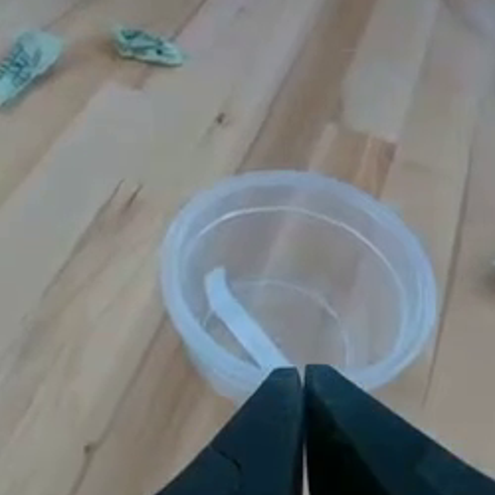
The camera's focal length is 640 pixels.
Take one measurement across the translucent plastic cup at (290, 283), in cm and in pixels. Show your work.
Physical size ≈ 10.7 cm
Endpoints: (162, 295), (432, 271)
Size in pixels = √((432 − 162)² + (295 − 271)²) = 271 px
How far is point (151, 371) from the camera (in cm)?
27.3
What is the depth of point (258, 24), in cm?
44.2
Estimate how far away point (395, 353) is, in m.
0.231
